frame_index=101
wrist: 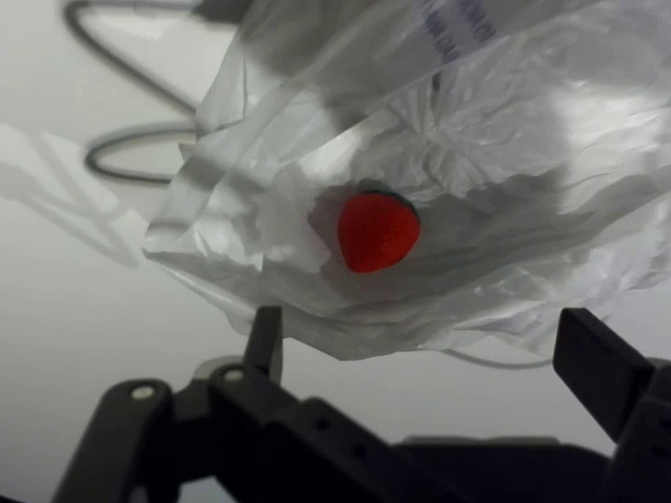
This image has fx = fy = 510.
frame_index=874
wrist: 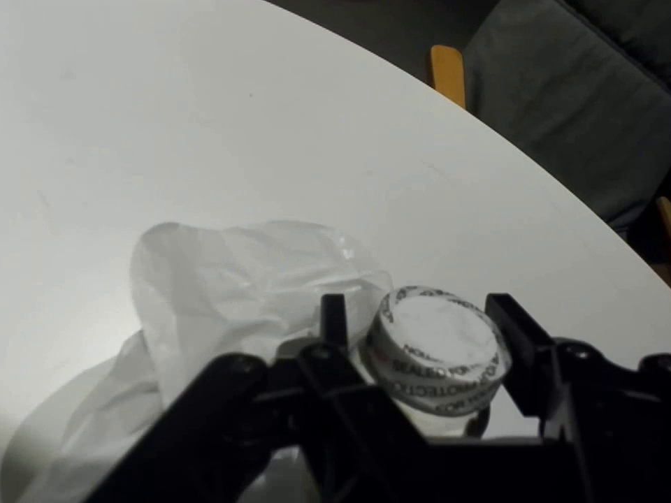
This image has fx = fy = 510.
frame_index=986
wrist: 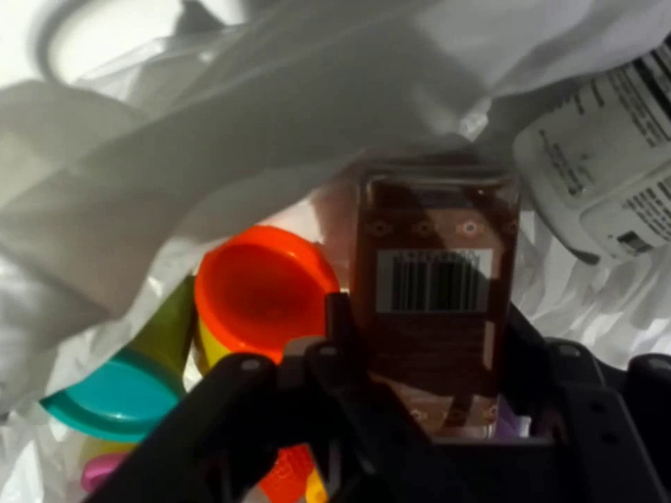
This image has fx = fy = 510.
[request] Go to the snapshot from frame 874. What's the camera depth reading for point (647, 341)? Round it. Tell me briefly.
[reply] Estimated at 40 centimetres.
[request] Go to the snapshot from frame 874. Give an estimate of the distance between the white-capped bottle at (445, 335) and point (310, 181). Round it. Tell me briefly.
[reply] Straight line: 16 centimetres.
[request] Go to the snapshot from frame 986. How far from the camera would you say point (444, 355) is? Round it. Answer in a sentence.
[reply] Point (444, 355) sits about 14 centimetres away.
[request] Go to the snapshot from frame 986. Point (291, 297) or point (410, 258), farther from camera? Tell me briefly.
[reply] Point (291, 297), I'd say.
